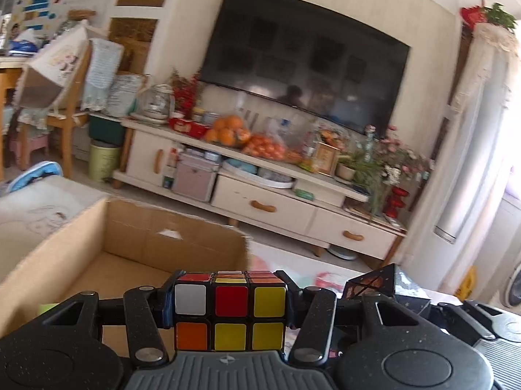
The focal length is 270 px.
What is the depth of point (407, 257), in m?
1.30
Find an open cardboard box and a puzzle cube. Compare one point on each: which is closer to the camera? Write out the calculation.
Open cardboard box: at (157, 234), depth ~ 35.1 cm
Puzzle cube: at (230, 313), depth ~ 10.5 cm
Depths: 10.5 < 35.1
Answer: puzzle cube
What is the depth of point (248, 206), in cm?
139.5
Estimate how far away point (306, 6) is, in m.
1.18
